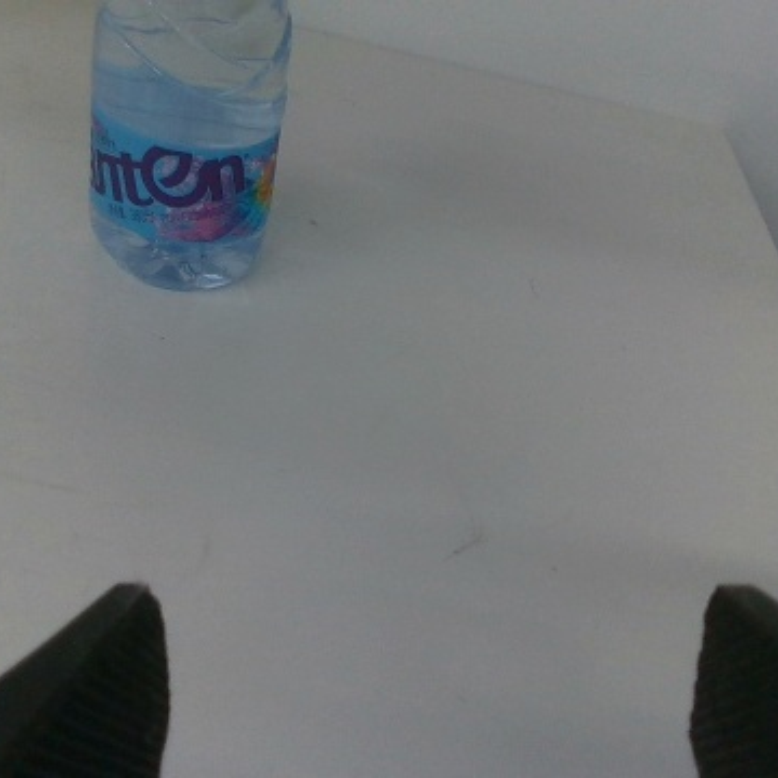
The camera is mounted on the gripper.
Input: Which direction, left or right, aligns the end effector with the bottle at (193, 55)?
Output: Left.
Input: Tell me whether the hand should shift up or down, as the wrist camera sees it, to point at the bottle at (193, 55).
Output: Up.
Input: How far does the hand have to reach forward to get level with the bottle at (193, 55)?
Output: 236 mm.
